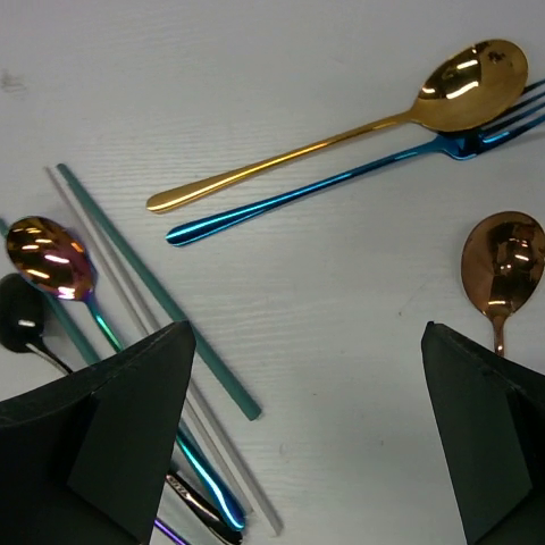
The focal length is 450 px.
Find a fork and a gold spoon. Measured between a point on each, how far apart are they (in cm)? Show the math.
Fork: at (461, 147), depth: about 23.1 cm
Gold spoon: at (504, 252), depth: about 20.6 cm
Offset across the image: about 5.7 cm
Depth offset = 23.1 - 20.6 = 2.5 cm
Straight-line distance = sqrt(offset across the image^2 + depth offset^2) = sqrt(5.7^2 + 2.5^2) = 6.2 cm
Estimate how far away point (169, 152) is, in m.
0.255
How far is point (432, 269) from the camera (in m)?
0.232
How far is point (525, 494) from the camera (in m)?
0.077
